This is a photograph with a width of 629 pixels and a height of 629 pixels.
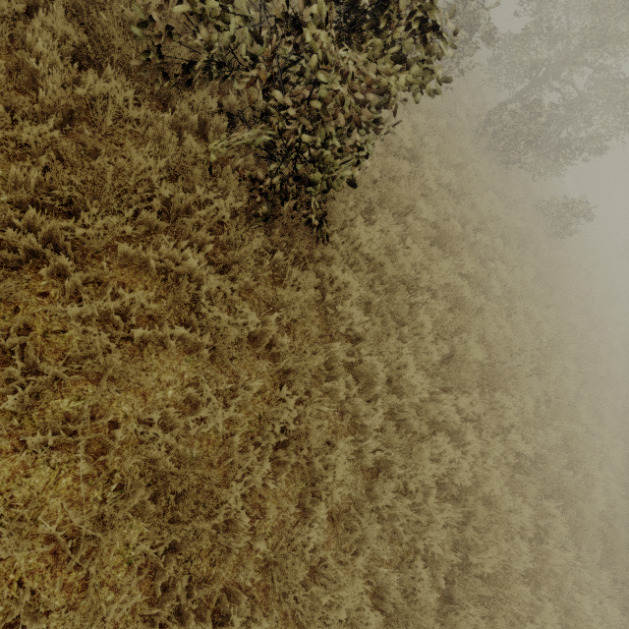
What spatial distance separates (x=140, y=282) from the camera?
3412 mm

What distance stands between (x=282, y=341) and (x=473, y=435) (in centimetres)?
405

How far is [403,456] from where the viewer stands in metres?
4.52

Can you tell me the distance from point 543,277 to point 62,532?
15.7 metres

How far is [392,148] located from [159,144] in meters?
6.22

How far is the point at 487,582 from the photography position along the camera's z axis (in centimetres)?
461

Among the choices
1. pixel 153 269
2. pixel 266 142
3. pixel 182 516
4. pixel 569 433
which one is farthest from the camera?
pixel 569 433

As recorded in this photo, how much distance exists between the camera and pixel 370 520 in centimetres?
379

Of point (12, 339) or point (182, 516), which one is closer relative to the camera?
point (12, 339)

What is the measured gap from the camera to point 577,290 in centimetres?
1594

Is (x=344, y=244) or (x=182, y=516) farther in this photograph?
(x=344, y=244)

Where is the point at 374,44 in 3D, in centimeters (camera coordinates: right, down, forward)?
(62, -277, 323)

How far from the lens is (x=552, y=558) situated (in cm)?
562

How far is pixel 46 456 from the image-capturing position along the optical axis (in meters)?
2.40

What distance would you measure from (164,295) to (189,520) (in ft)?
7.34

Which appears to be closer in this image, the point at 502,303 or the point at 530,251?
the point at 502,303

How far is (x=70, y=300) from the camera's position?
9.72 feet

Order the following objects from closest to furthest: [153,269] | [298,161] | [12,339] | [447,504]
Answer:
[12,339], [153,269], [447,504], [298,161]

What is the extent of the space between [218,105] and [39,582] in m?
6.13

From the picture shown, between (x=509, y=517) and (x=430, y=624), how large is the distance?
2444 mm

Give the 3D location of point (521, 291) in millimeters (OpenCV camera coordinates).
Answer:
(7030, -785, 10688)

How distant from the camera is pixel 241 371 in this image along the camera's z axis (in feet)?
12.2

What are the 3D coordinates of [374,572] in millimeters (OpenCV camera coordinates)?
(722, 3083, 3758)
